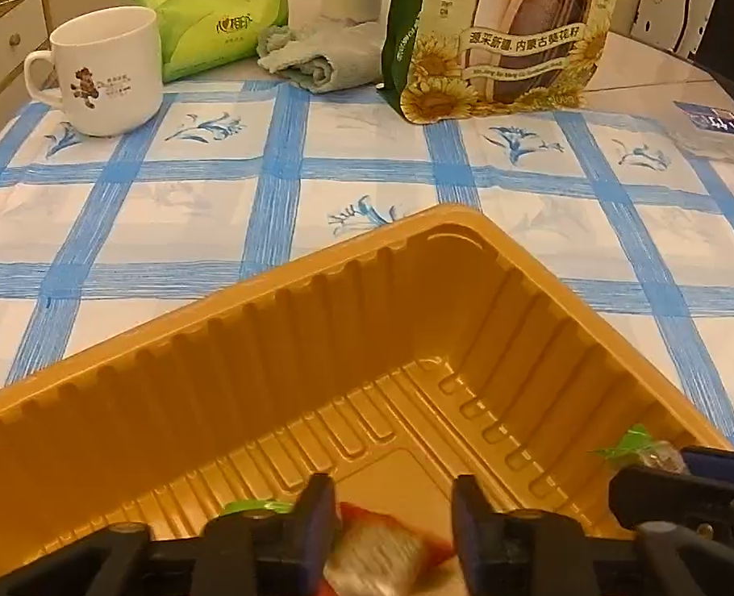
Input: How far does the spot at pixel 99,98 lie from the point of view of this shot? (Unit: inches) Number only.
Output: 15.3
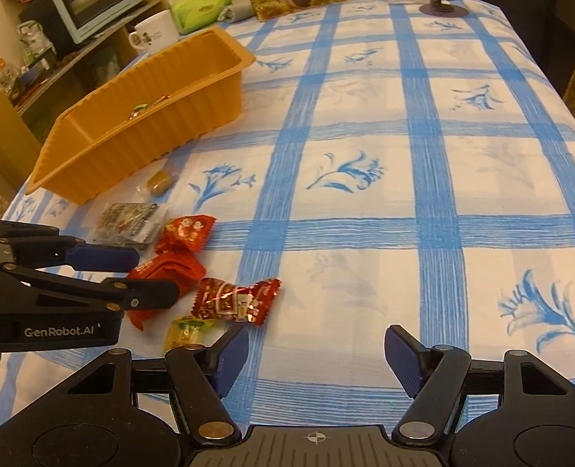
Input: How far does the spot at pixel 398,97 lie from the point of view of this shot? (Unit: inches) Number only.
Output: 12.0
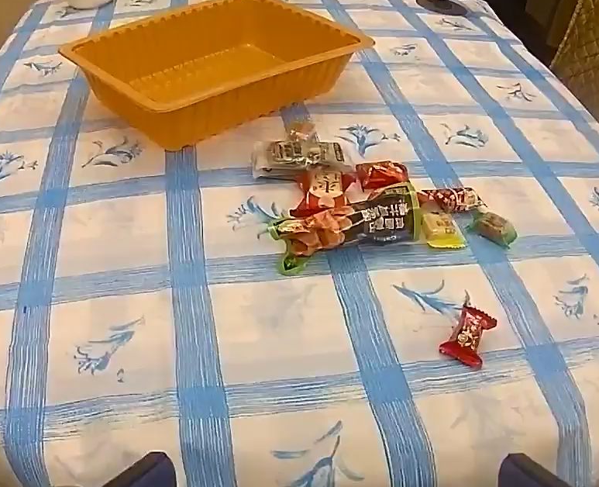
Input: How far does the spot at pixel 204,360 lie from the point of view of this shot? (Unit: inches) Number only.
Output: 14.1
